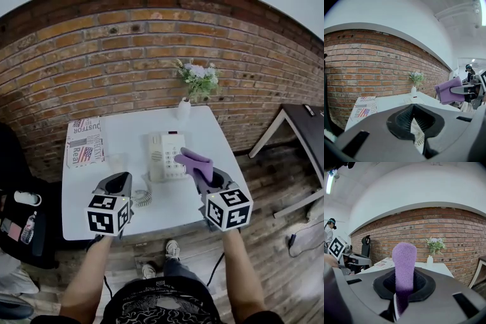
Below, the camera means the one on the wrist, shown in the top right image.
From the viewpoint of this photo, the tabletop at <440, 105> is 36 centimetres away.
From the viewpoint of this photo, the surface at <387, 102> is 43 centimetres away.
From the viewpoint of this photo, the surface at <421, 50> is 66 centimetres away.
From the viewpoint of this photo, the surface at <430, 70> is 85 centimetres away.
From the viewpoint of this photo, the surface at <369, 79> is 43 centimetres away.
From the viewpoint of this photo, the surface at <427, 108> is 8 centimetres away.
